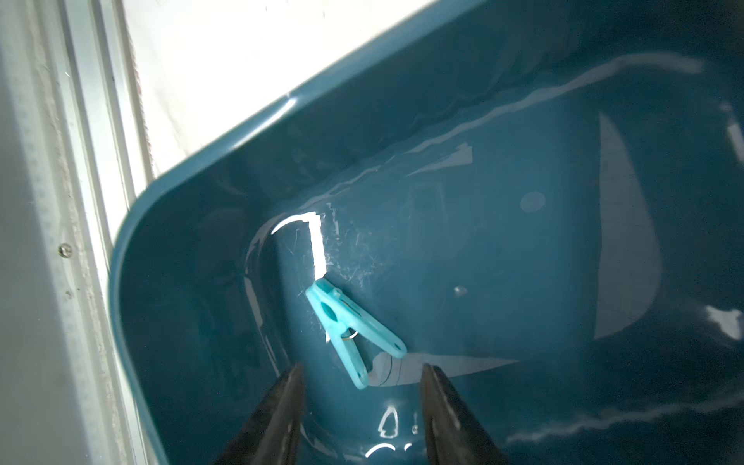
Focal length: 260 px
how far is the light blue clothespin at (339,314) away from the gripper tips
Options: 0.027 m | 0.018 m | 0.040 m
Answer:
0.040 m
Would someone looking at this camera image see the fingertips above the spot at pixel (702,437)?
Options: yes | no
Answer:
yes
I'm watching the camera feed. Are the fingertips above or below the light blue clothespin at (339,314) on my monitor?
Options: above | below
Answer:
below
